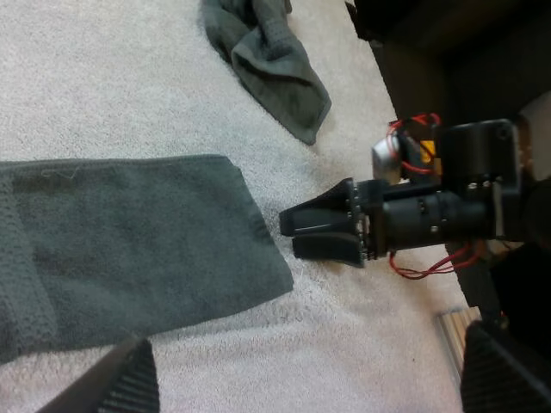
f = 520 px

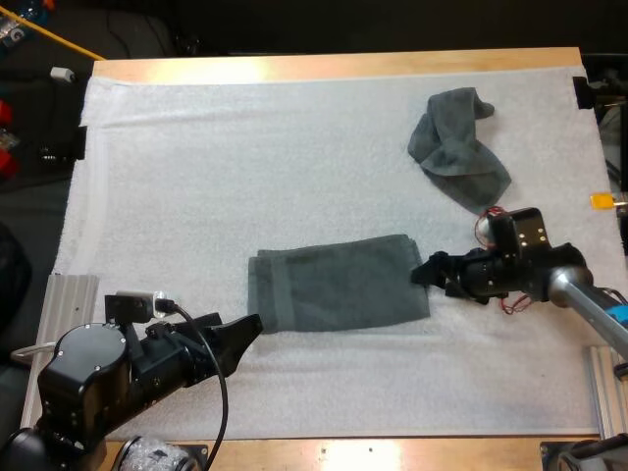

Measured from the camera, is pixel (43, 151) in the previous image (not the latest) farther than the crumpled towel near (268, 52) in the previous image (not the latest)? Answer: no
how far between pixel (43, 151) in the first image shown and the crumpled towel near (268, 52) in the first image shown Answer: Close to 0.260 m.
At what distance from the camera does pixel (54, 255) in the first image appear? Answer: 0.333 m.
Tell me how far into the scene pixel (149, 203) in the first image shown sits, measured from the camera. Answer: It's roughly 0.395 m from the lens.
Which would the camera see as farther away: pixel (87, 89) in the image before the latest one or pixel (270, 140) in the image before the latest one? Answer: Looks like pixel (270, 140) in the image before the latest one.
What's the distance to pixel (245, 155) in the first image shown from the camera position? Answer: Pixel (245, 155) in the first image shown sits about 0.482 m away.
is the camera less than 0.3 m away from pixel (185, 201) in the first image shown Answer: no
